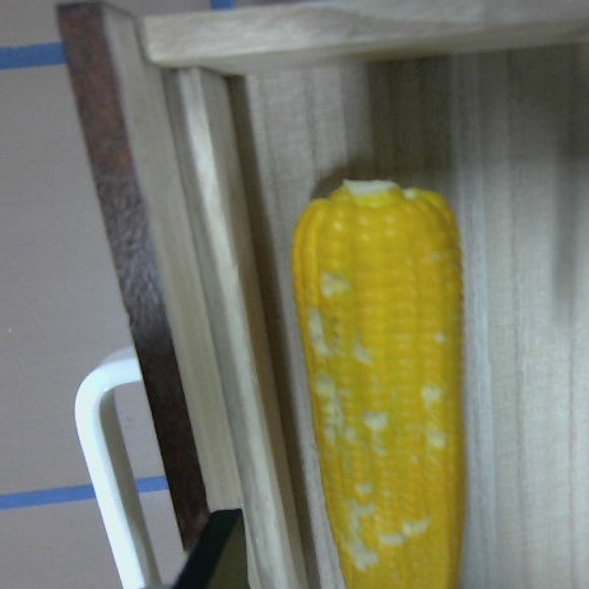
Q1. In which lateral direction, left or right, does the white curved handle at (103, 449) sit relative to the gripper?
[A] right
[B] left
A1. [B]

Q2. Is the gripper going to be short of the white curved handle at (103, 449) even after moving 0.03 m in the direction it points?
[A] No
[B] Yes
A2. [A]

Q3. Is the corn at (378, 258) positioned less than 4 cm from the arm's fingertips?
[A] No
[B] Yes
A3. [A]

